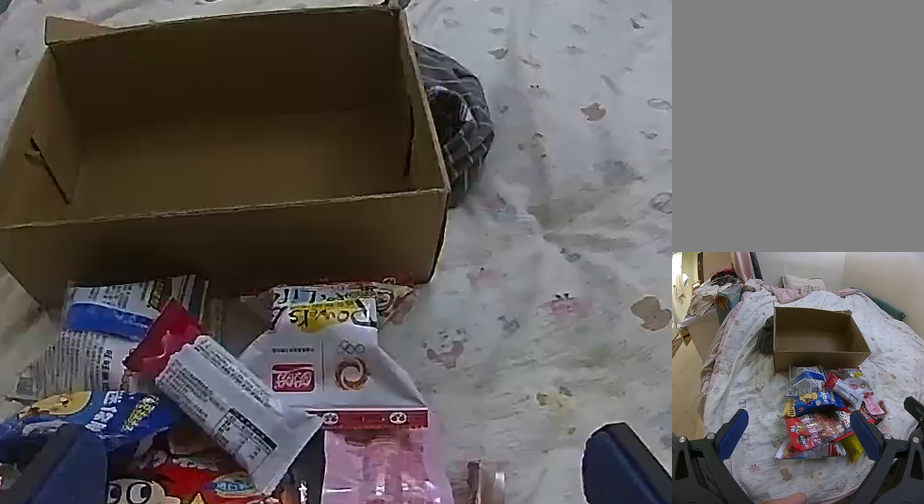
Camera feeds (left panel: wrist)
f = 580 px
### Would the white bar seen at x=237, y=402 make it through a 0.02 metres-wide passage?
no

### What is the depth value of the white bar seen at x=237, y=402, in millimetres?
259 millimetres

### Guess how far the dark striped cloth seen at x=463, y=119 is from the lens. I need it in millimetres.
432 millimetres

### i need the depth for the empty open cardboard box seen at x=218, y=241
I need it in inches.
12.9 inches

